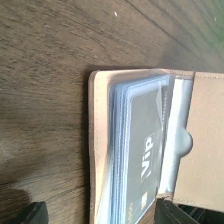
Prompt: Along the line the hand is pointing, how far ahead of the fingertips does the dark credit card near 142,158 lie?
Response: Approx. 4.2cm

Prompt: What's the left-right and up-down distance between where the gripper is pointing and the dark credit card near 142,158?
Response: Right 2.4cm; up 0.1cm

